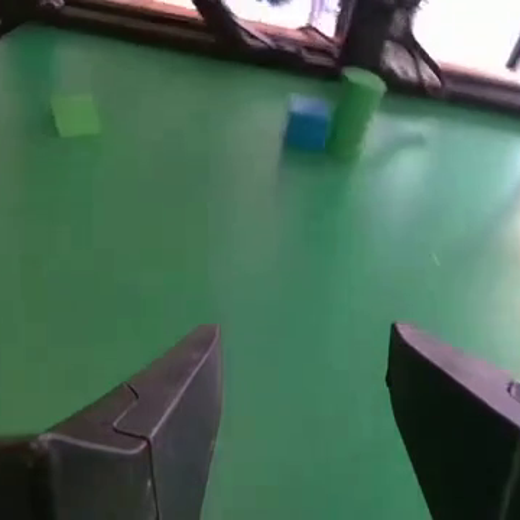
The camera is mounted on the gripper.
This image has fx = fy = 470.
Question: Is the green block more than 0.5 inches wide, edge to edge?
Answer: yes

Question: How far are the green block at x=78, y=113 and the green cylinder at x=356, y=110 from each other? [inches]
Answer: 8.0 inches

